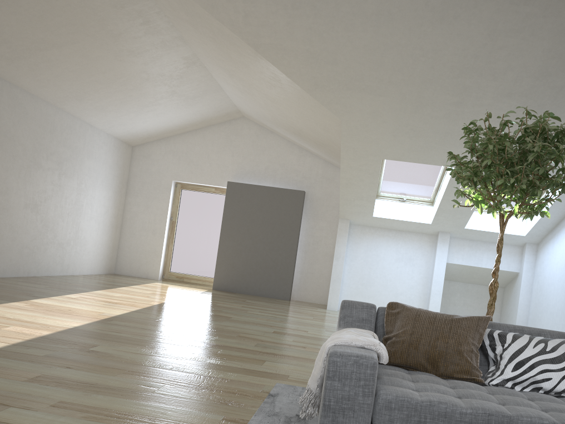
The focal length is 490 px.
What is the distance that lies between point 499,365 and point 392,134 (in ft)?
15.6

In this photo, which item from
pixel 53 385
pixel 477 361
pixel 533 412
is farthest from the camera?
pixel 53 385

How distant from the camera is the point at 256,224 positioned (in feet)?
33.2

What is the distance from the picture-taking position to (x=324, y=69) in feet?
19.3

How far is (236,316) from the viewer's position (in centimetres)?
649

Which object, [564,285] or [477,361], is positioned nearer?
[477,361]

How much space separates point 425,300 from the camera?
29.3 ft

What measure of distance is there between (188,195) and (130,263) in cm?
192

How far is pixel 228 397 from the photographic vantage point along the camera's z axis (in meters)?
2.92

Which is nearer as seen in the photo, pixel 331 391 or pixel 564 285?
pixel 331 391

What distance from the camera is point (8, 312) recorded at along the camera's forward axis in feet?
15.8

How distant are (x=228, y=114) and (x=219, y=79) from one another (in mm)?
1952

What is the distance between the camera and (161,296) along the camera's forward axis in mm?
7685

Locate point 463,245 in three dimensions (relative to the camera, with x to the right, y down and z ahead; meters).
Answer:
(3.36, 0.61, 8.93)

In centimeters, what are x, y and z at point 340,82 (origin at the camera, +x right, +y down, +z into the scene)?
(70, -154, 602)

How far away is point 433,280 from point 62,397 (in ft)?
24.0

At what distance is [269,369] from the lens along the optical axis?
3749mm

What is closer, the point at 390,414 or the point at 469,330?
the point at 390,414

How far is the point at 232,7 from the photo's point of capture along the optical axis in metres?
5.39

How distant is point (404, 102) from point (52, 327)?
4.54 meters

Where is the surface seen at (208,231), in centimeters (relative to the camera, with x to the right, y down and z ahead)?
(-159, 44, 1082)

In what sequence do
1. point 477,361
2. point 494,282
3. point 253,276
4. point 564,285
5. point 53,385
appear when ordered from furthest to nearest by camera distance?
point 253,276
point 564,285
point 494,282
point 53,385
point 477,361

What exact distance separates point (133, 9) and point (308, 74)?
7.43 feet
